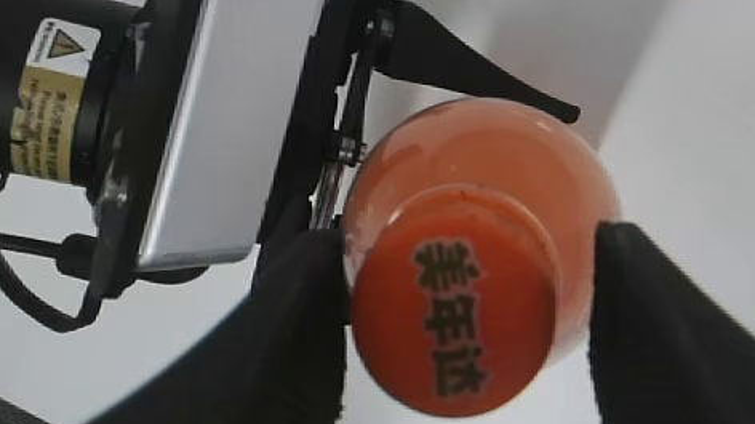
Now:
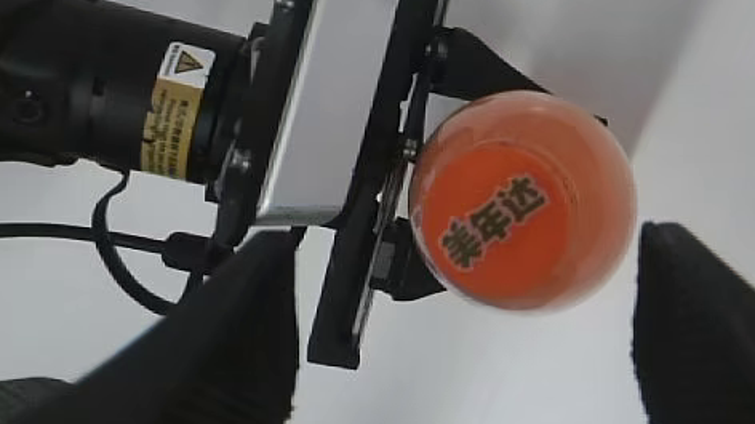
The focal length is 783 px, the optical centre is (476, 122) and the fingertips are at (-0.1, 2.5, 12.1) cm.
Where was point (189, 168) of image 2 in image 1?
[73, 172]
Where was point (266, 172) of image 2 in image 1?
[149, 210]
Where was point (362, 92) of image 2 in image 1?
[276, 99]
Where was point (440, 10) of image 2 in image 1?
out of view
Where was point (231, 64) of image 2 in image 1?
[119, 47]
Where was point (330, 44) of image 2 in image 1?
[230, 42]
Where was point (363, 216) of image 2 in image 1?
[294, 223]
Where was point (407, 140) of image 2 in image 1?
[342, 139]
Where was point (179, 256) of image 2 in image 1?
[80, 263]
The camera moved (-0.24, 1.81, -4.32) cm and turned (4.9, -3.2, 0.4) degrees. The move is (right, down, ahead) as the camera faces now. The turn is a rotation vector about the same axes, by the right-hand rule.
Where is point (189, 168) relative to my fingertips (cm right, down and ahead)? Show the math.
Match in image 1: (73, 172)
Lens distortion: small
Without the rotation = (73, 172) rotated by (-4.9, 3.2, -0.4) degrees = (124, 240)
Parallax in y = 240 − 168 = 72 px
Pixels from centre = 240 − 122 = 118 px
Depth = (focal length × move down − pixels from centre × move ahead) / parallax = (783 × 1.81 − 118 × (-4.32)) / 72 = (1417.23 − (-509.76)) / 72 = 1926.99 / 72 = 26.8 cm
Right of the camera = (x − centre x) × depth / focal length = (189 − 476) × 26.8 / 783 = -9.8 cm
Down from the camera = (y − centre y) × depth / focal length = (168 − 122) × 26.8 / 783 = 1.6 cm
Offset = (right, down, depth) − fingertips = (-9.8, 1.6, 26.8) − (-0.1, 2.5, 12.1) = (-9.7, -0.9, 14.7) cm
Would the fingertips close on that exact spot? no
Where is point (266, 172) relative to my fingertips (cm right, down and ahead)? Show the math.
Match in image 1: (149, 210)
Lens distortion: small
Without the rotation = (149, 210) rotated by (-4.9, 3.2, -0.4) degrees = (196, 278)
Parallax in y = 278 − 172 = 106 px
Pixels from centre = 278 − 122 = 156 px
Depth = (focal length × move down − pixels from centre × move ahead) / parallax = (783 × 1.81 − 156 × (-4.32)) / 106 = (1417.23 − (-673.92)) / 106 = 2091.15 / 106 = 19.7 cm
Right of the camera = (x − centre x) × depth / focal length = (266 − 476) × 19.7 / 783 = -5.3 cm
Down from the camera = (y − centre y) × depth / focal length = (172 − 122) × 19.7 / 783 = 1.3 cm
Offset = (right, down, depth) − fingertips = (-5.3, 1.3, 19.7) − (-0.1, 2.5, 12.1) = (-5.2, -1.2, 7.6) cm
Would the fingertips close on that exact spot? no
